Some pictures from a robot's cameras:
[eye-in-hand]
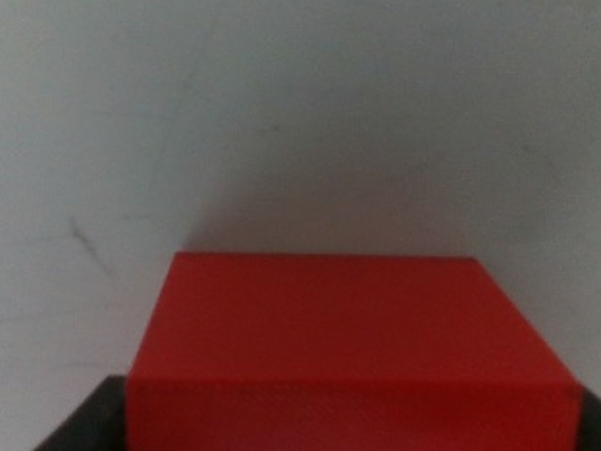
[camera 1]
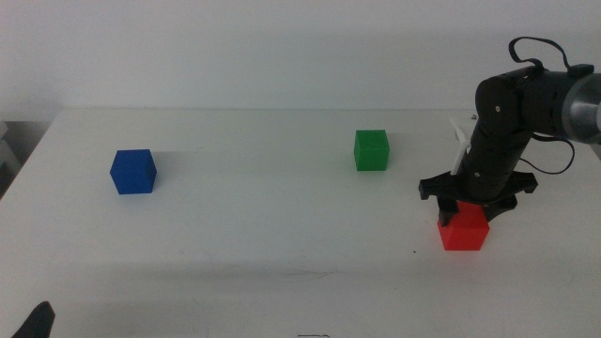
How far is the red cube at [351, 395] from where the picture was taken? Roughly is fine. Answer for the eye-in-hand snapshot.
Depth: 91 mm.
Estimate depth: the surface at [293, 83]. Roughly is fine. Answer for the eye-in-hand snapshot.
That's 135 mm.
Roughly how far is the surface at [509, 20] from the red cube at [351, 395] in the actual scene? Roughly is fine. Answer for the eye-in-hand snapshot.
The distance is about 71 mm.
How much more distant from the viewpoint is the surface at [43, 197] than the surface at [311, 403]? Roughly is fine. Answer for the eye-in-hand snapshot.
About 45 mm.
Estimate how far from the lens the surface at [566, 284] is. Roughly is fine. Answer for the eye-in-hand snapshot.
I'd estimate 145 mm.
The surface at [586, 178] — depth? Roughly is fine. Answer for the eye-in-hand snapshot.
141 mm.
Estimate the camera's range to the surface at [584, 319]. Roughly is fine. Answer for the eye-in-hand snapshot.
That's 146 mm.
